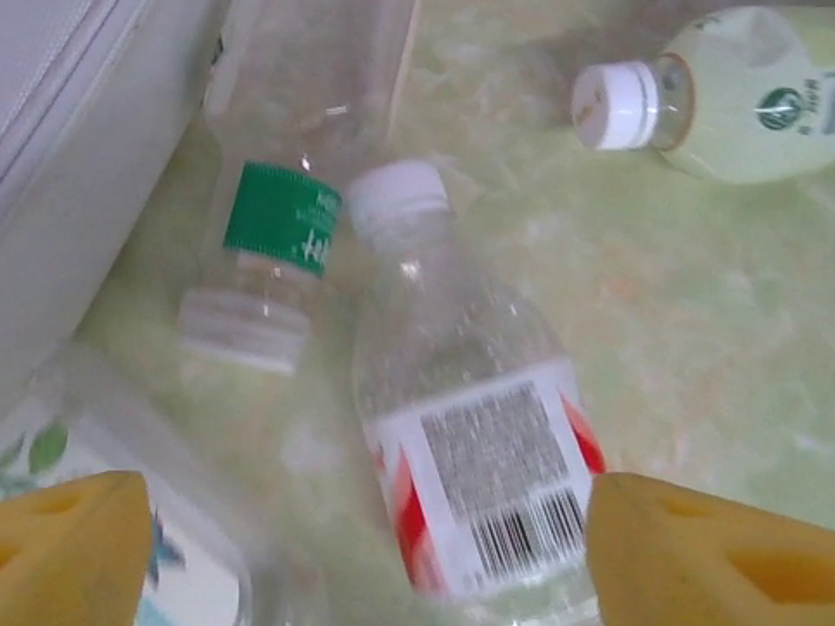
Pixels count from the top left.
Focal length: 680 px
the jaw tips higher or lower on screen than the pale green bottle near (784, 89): lower
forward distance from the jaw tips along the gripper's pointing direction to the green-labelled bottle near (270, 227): 10.8 cm
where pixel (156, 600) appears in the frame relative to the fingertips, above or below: below
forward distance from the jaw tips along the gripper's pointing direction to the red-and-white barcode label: 6.1 cm
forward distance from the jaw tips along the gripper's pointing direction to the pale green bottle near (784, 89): 14.9 cm
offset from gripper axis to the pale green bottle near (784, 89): 13.3 cm to the right, 1.2 cm up
